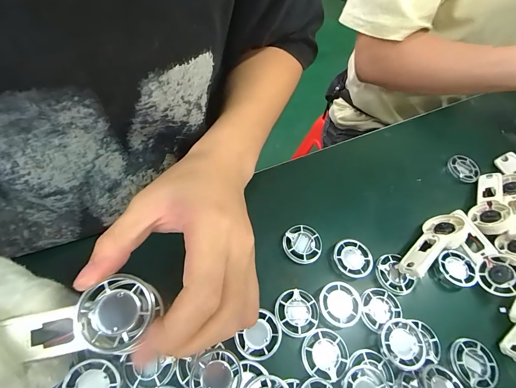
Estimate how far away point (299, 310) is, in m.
0.26
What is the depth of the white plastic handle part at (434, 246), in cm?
30.8
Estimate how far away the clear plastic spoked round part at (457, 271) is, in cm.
30.8
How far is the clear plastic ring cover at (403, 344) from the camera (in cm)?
25.7
